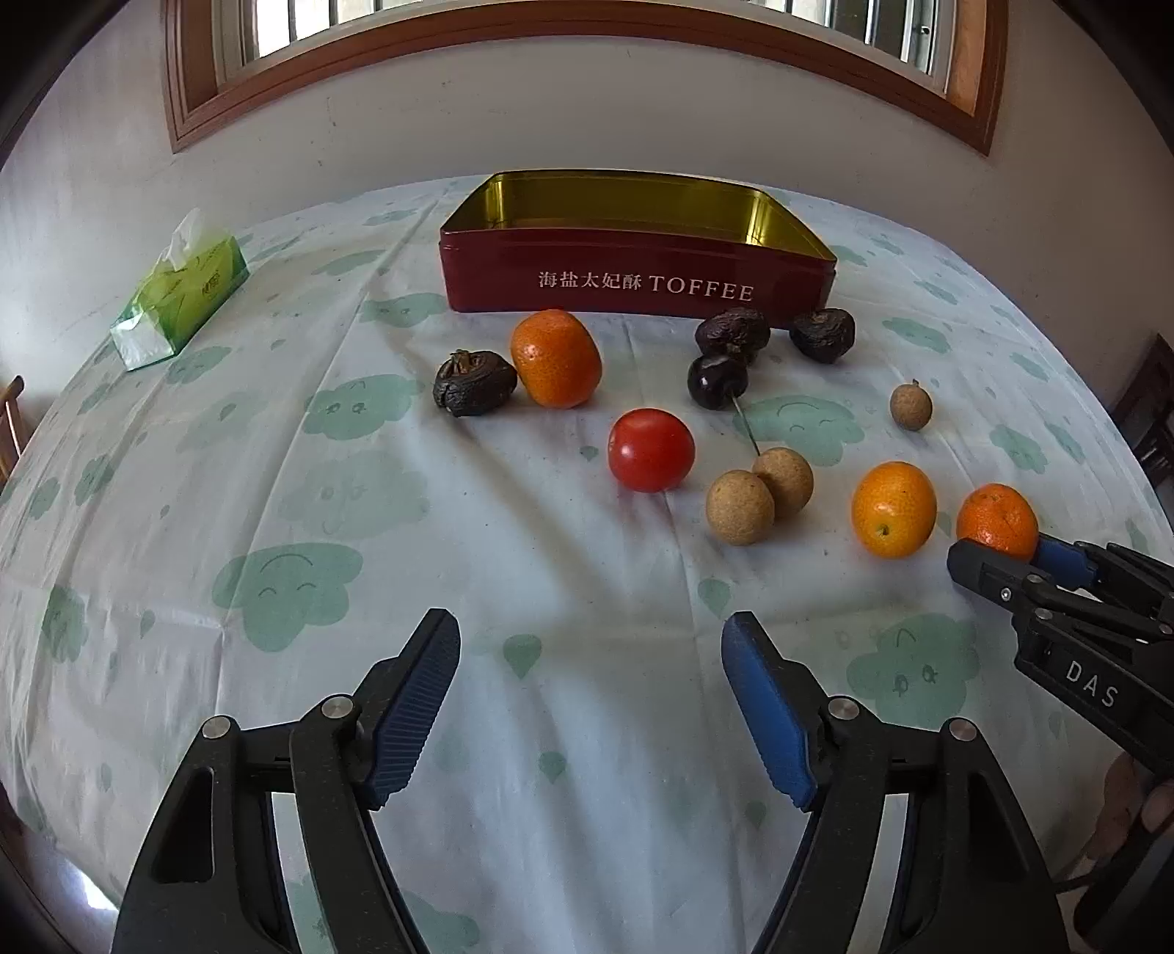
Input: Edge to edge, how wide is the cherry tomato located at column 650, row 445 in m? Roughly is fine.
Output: 0.03 m
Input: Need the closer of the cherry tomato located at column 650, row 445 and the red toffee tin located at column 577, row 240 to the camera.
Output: the cherry tomato
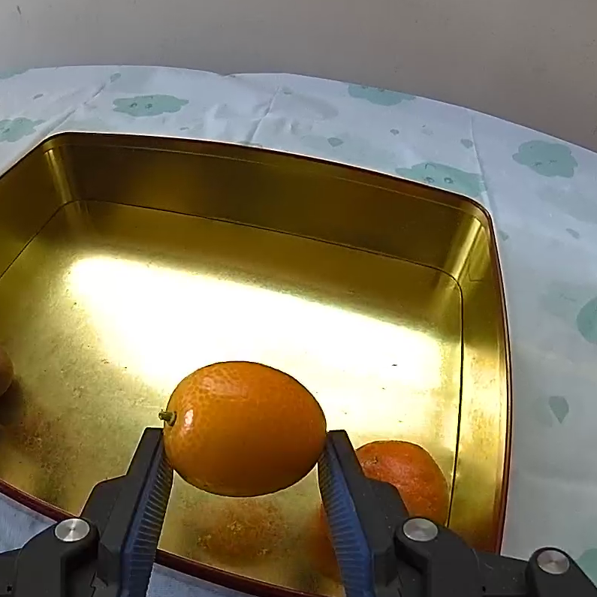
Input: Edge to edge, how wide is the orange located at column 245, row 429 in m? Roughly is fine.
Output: 0.04 m
